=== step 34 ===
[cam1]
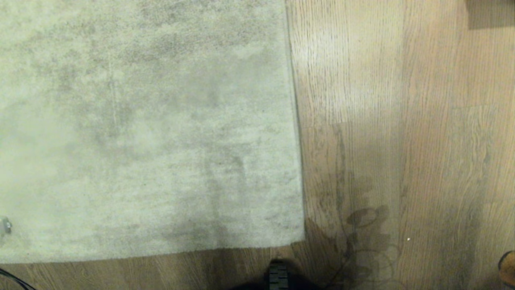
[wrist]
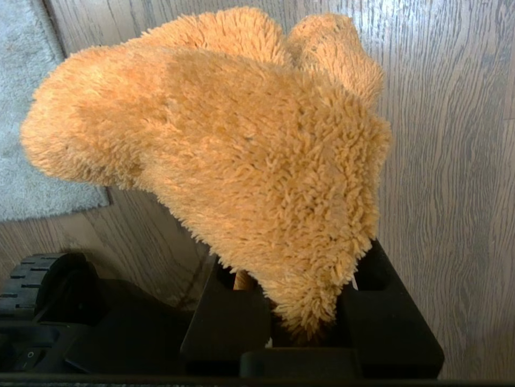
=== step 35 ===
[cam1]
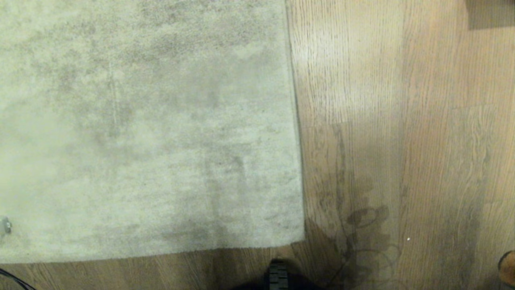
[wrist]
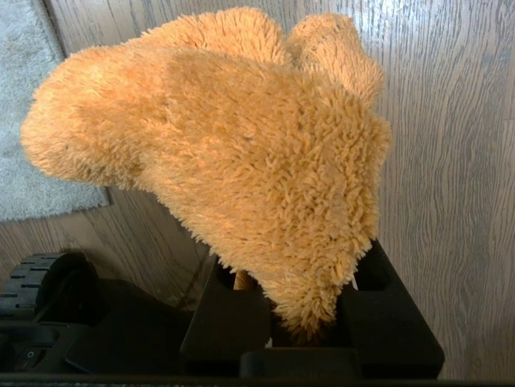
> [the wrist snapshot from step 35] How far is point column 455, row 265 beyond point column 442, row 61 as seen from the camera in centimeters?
11.8
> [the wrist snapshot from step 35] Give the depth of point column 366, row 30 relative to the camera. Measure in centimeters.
40.0
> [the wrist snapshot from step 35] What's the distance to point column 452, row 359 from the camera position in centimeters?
60.1
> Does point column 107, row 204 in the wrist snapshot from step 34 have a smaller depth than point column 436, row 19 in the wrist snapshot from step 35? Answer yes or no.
No
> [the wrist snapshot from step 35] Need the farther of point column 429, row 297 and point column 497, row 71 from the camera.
point column 429, row 297
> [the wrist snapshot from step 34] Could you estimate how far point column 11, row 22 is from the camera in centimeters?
39.9
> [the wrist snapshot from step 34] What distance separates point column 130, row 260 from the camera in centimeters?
53.9
